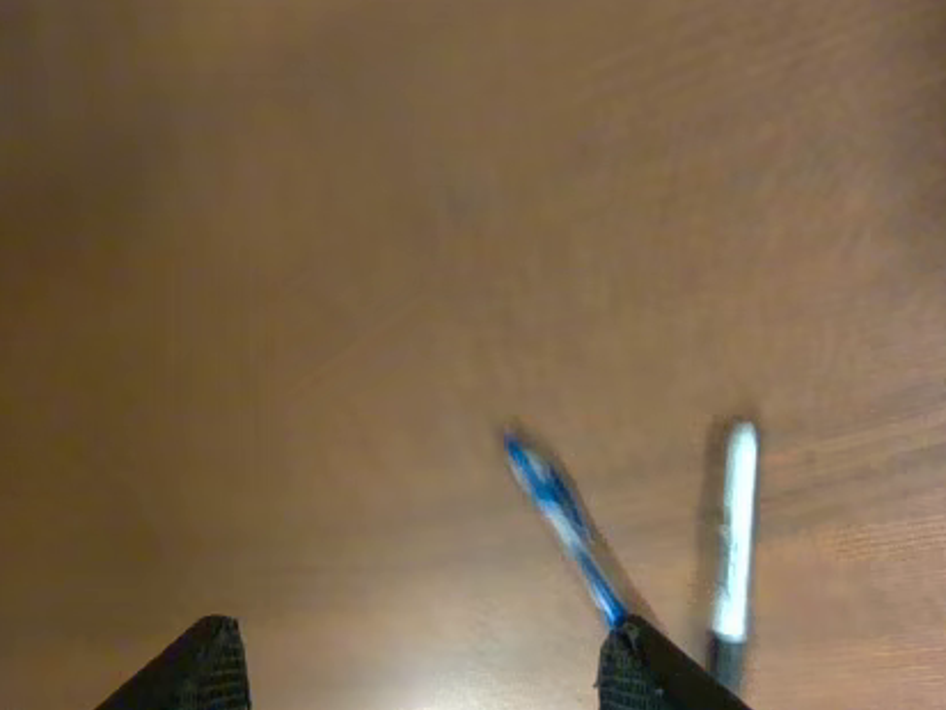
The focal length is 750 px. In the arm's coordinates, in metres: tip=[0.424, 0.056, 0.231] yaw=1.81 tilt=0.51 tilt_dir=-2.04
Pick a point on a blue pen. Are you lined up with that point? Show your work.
Blue pen: pixel (534, 470)
Going straight down, the gripper lands at: (651, 400)
Offset right in the image ~ -0.050 m
Offset up in the image ~ -0.036 m
Image right, in the arm's axes = (cos(yaw), sin(yaw)) = (cos(1.81), sin(1.81)) = (-0.237, 0.972)
Image up, in the arm's axes = (-sin(yaw), cos(yaw)) = (-0.972, -0.237)
Move = offset right * image right + offset up * image up = -0.050 * (-0.237, 0.972) + (-0.036) * (-0.972, -0.237) = (0.047, -0.040) m
New position = tip + move = (0.424, 0.056) + (0.047, -0.040) = (0.471, 0.016) m
Length of the move = sqrt(0.047**2 + (-0.040)**2) = 0.062 m
Lined up (within 0.02 m)? 0.062 >= 0.02, so no
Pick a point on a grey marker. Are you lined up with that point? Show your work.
Grey marker: pixel (738, 505)
Going straight down, the gripper lands at: (651, 400)
Offset right in the image ~ 0.037 m
Offset up in the image ~ -0.041 m
Image right, in the arm's axes = (cos(yaw), sin(yaw)) = (cos(1.81), sin(1.81)) = (-0.237, 0.972)
Image up, in the arm's axes = (-sin(yaw), cos(yaw)) = (-0.972, -0.237)
Move = offset right * image right + offset up * image up = 0.037 * (-0.237, 0.972) + (-0.041) * (-0.972, -0.237) = (0.031, 0.046) m
New position = tip + move = (0.424, 0.056) + (0.031, 0.046) = (0.455, 0.102) m
Length of the move = sqrt(0.031**2 + 0.046**2) = 0.055 m
Lined up (within 0.02 m)? 0.055 >= 0.02, so no
